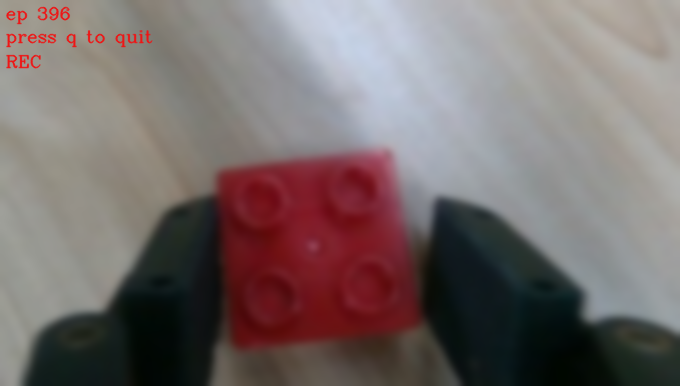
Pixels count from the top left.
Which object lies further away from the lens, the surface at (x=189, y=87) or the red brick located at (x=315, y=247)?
surface at (x=189, y=87)

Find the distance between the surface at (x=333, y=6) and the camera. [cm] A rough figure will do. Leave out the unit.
13

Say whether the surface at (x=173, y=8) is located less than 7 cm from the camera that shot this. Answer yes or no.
no

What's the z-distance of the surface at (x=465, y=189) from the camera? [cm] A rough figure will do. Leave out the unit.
12

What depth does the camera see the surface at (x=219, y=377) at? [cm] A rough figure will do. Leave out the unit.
11

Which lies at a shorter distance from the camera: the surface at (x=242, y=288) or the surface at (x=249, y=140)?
surface at (x=242, y=288)

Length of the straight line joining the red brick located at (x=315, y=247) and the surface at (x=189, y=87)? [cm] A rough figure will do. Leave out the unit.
6

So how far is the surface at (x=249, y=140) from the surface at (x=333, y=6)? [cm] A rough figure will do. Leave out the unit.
4

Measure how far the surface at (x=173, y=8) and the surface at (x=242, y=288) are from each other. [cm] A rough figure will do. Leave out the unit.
8

